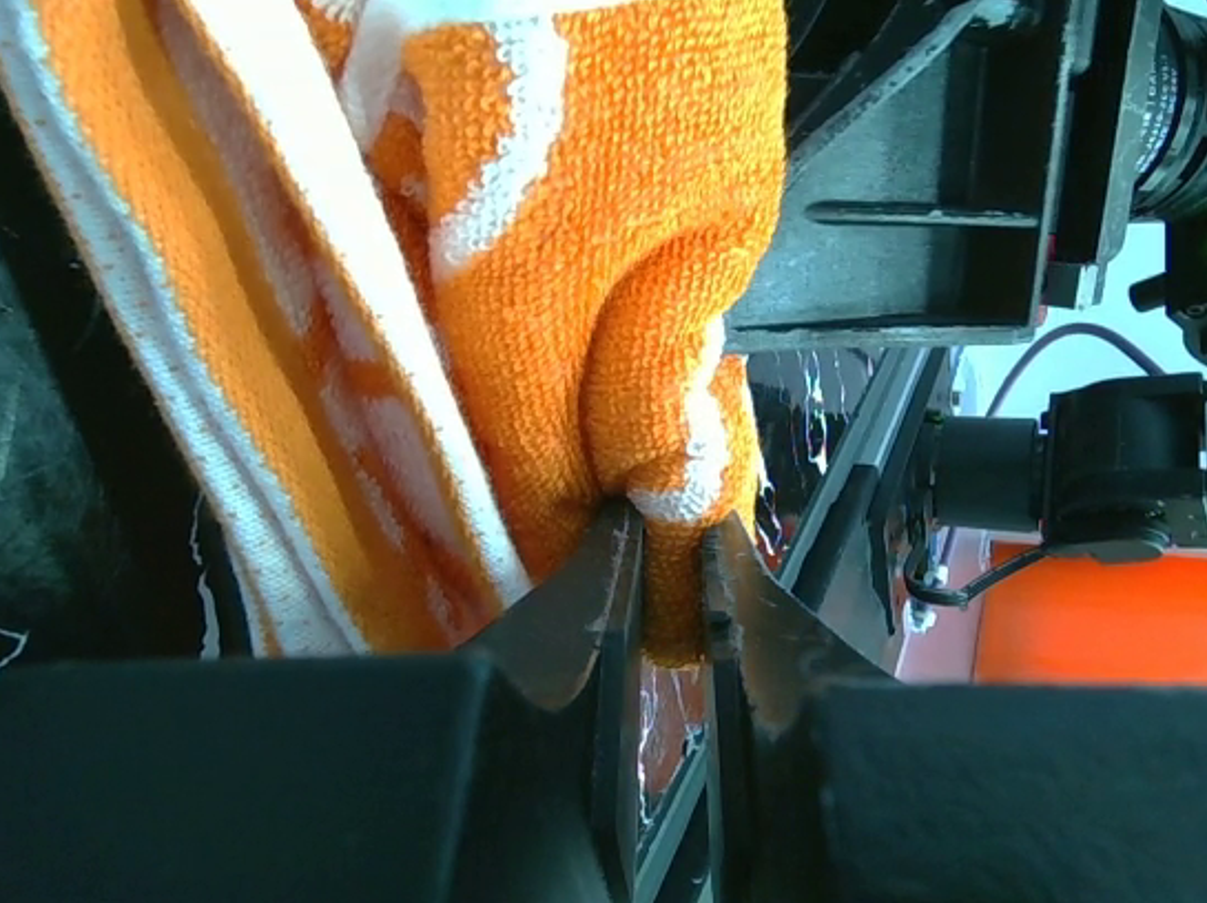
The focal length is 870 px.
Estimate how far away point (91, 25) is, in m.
0.080
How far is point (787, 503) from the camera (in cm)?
31.0
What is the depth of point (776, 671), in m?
0.079
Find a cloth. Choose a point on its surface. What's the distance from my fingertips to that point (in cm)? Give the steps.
Where the fingertips would meet: pixel (676, 532), depth: about 14.9 cm
Cloth: pixel (410, 158), depth: about 10.8 cm
Forward = object depth - fingertip depth = 10.8 - 14.9 = -4.1 cm
Right of the fingertips: about -3.3 cm
Down from the fingertips: about -5.2 cm
Straight-line distance = sqrt(forward^2 + right^2 + down^2) = sqrt((-4.1)^2 + (-3.3)^2 + (-5.2)^2) = 7.4 cm
